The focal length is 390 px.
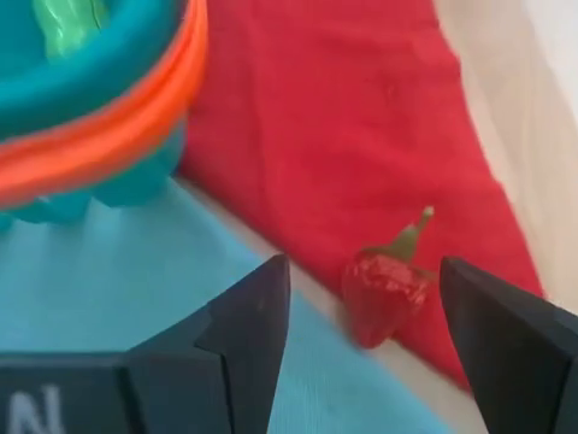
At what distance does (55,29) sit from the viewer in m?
0.170

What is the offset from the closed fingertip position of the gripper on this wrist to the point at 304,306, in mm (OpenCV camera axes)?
(-13, 18, 48)

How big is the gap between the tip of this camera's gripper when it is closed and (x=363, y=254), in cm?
3.5

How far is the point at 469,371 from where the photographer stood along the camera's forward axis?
0.082 metres

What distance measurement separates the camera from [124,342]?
15.0 cm

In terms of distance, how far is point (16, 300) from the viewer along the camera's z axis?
154 millimetres

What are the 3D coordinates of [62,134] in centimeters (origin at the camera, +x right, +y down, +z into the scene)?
(-4.7, -1.7, 8.6)

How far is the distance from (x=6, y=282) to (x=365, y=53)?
19.3 centimetres

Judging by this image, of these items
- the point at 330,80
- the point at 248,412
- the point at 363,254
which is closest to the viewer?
the point at 248,412

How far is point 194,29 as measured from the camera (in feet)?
0.304

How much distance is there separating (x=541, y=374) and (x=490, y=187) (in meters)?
0.139

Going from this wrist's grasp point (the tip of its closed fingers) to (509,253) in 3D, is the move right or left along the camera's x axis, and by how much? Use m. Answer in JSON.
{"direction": "right", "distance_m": 0.079}

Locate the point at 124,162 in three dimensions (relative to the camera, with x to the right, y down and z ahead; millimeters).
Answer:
(-36, -12, 90)

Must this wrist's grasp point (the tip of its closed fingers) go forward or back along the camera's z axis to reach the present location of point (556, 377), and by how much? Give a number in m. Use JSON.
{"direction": "back", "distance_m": 0.052}

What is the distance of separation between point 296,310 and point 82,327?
80mm

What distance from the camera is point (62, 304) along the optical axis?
0.507ft

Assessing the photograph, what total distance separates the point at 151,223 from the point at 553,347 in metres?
0.148

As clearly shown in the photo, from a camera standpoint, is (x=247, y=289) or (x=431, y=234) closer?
(x=247, y=289)

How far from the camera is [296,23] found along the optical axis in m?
0.216

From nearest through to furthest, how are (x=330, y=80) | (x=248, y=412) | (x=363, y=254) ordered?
(x=248, y=412)
(x=363, y=254)
(x=330, y=80)

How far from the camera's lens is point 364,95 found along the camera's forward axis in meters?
0.197

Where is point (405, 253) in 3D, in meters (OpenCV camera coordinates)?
(0.043, 0.014, 0.142)

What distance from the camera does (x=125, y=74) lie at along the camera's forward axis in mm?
88

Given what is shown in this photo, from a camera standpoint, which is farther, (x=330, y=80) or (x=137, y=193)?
(x=330, y=80)

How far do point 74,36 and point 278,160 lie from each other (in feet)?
0.325

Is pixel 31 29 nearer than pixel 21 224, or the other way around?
pixel 21 224

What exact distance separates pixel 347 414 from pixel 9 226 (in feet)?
0.495
